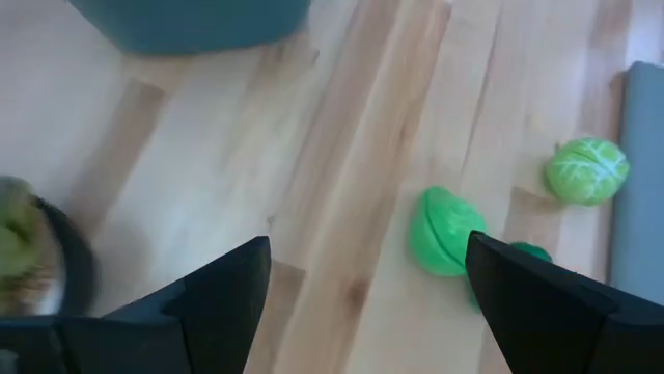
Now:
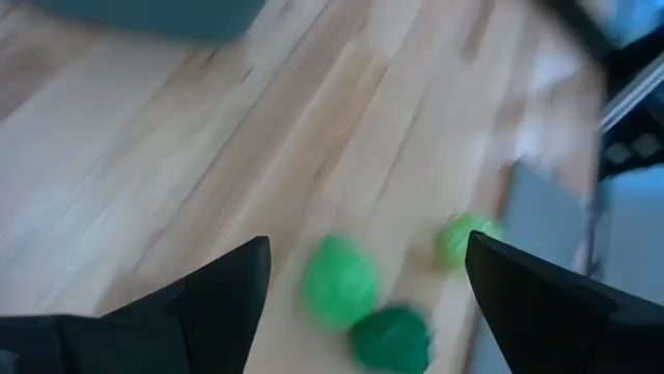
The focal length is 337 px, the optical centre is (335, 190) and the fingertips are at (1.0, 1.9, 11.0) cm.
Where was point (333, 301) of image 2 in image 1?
[441, 252]
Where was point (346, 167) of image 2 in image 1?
[429, 123]
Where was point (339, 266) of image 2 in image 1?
[441, 217]
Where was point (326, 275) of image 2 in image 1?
[429, 229]
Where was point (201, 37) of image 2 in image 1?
[267, 38]
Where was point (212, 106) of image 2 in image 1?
[291, 96]
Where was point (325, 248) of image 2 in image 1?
[424, 204]
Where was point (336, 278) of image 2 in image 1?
[441, 230]
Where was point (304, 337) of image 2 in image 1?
[419, 291]
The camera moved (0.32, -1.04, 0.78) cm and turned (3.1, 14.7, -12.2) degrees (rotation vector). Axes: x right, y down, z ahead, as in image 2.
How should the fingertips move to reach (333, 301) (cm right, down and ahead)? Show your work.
Same point in image 1: (441, 252)
Lens distortion: small
Corrected for the turn = (441, 252) rotated by (-3.1, -14.7, 12.2) degrees = (336, 280)
Shift in y = 280 - 301 = -21 px
Pixels from centre = 280 - 190 = 90 px
Depth = (focal length * move down - pixels from centre * move ahead) / shift = (337 * (-1.04) - 90 * 0.78) / (-21) = (-350.48 - 70.2) / (-21) = -420.68 / (-21) = 20.0 cm
Right of the camera = (x - centre x) * depth / focal length = (333 - 335) * 20.0 / 337 = -0.1 cm
Down from the camera = (y - centre y) * depth / focal length = (301 - 190) * 20.0 / 337 = 6.6 cm
Offset = (right, down, depth) - fingertips = (-0.1, 6.6, 20.0) - (1.0, 1.9, 11.0) = (-1.1, 4.7, 9.0) cm
Would closing now pinch that exact spot? no
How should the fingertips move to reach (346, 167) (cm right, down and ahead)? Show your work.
Same point in image 1: (429, 123)
Lens distortion: small
Corrected for the turn = (429, 123) rotated by (-3.1, -14.7, 12.2) degrees = (350, 155)
Shift in y = 155 - 167 = -12 px
Pixels from centre = 155 - 190 = -35 px
Depth = (focal length * move down - pixels from centre * move ahead) / shift = (337 * (-1.04) - (-35) * 0.78) / (-12) = (-350.48 - (-27.3)) / (-12) = -323.18 / (-12) = 26.9 cm
Right of the camera = (x - centre x) * depth / focal length = (346 - 335) * 26.9 / 337 = 0.9 cm
Down from the camera = (y - centre y) * depth / focal length = (167 - 190) * 26.9 / 337 = -1.8 cm
Offset = (right, down, depth) - fingertips = (0.9, -1.8, 26.9) - (1.0, 1.9, 11.0) = (-0.1, -3.7, 15.9) cm
Would closing now pinch that exact spot? no
